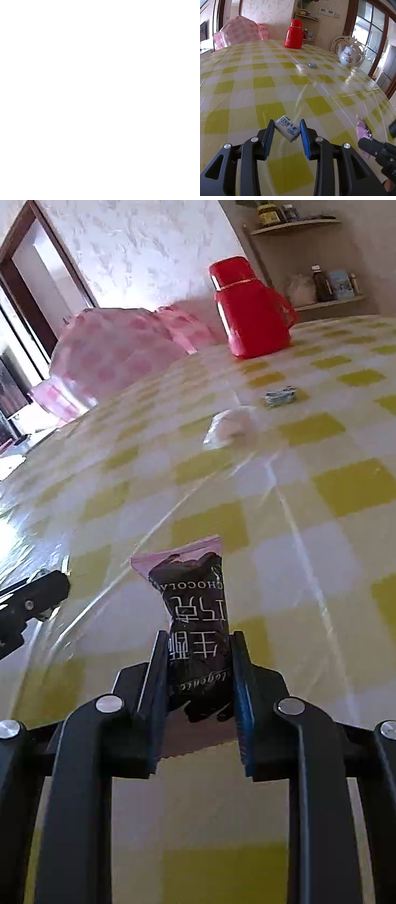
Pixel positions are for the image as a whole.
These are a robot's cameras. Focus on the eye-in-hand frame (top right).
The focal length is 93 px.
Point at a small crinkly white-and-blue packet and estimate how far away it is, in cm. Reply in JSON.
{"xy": [287, 129], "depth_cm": 10.3}
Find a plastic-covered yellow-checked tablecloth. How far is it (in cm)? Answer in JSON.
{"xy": [263, 81], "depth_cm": 24.8}
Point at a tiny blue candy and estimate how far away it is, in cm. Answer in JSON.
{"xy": [312, 65], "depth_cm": 36.8}
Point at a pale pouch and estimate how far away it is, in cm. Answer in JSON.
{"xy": [303, 69], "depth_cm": 30.2}
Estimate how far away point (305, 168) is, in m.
0.11
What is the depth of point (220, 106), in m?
0.16
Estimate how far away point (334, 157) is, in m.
0.06
